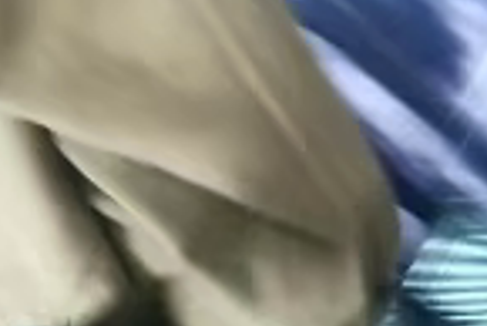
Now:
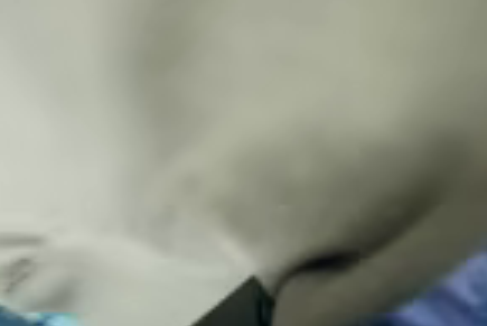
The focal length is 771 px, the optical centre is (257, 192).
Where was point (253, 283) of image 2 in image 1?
on the gripper
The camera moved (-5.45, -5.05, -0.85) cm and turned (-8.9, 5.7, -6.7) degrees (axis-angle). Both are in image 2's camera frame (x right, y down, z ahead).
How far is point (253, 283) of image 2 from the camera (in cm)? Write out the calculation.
Match in image 1: it moves with the camera, so can't triangulate
Depth: about 15.8 cm
